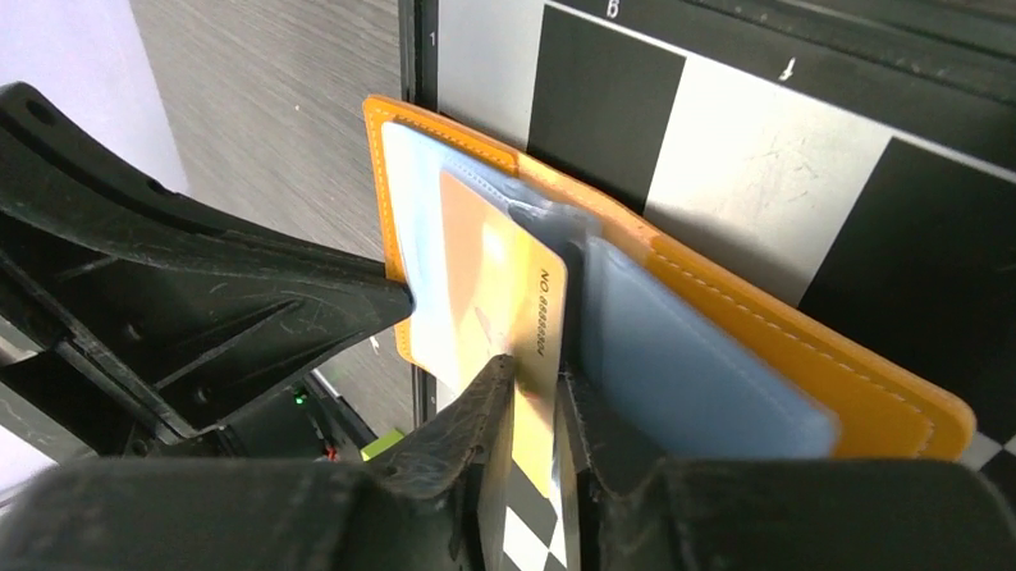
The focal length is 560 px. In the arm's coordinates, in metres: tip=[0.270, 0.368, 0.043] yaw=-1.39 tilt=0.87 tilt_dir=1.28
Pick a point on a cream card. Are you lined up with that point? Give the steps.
Cream card: at (493, 283)
Going straight down, the gripper lands at: (534, 372)
Gap right in the image ≈ -0.012 m
Gap up in the image ≈ 0.024 m
Image right, in the arm's axes = (cos(yaw), sin(yaw)) = (cos(-1.39), sin(-1.39)) = (0.180, -0.984)
Image up, in the arm's axes = (-sin(yaw), cos(yaw)) = (0.984, 0.180)
Move = gap right · image right + gap up · image up = -0.012 · (0.180, -0.984) + 0.024 · (0.984, 0.180) = (0.021, 0.016) m
Goal = tip + move = (0.270, 0.368) + (0.021, 0.016) = (0.291, 0.384) m
Distance to move = √(0.021² + 0.016²) = 0.026 m
Lined up (within 0.02 m)? 0.026 ≥ 0.02, so no
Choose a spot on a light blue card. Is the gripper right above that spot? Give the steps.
Light blue card: at (692, 360)
Going straight down, the gripper lands at: (534, 372)
Gap right in the image ≈ 0.049 m
Gap up in the image ≈ 0.032 m
Image right, in the arm's axes = (cos(yaw), sin(yaw)) = (cos(-1.39), sin(-1.39)) = (0.180, -0.984)
Image up, in the arm's axes = (-sin(yaw), cos(yaw)) = (0.984, 0.180)
Move = gap right · image right + gap up · image up = 0.049 · (0.180, -0.984) + 0.032 · (0.984, 0.180) = (0.040, -0.042) m
Goal = tip + move = (0.270, 0.368) + (0.040, -0.042) = (0.310, 0.326) m
Distance to move = √(0.040² + (-0.042)²) = 0.058 m
Lined up (within 0.02 m)? 0.058 ≥ 0.02, so no
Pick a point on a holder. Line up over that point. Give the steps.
Holder: at (819, 371)
Going straight down, the gripper lands at: (534, 372)
Gap right in the image ≈ 0.069 m
Gap up in the image ≈ 0.037 m
Image right, in the arm's axes = (cos(yaw), sin(yaw)) = (cos(-1.39), sin(-1.39)) = (0.180, -0.984)
Image up, in the arm's axes = (-sin(yaw), cos(yaw)) = (0.984, 0.180)
Move = gap right · image right + gap up · image up = 0.069 · (0.180, -0.984) + 0.037 · (0.984, 0.180) = (0.049, -0.061) m
Goal = tip + move = (0.270, 0.368) + (0.049, -0.061) = (0.319, 0.307) m
Distance to move = √(0.049² + (-0.061)²) = 0.078 m
Lined up to begin with (within 0.02 m)? 0.078 ≥ 0.02, so no
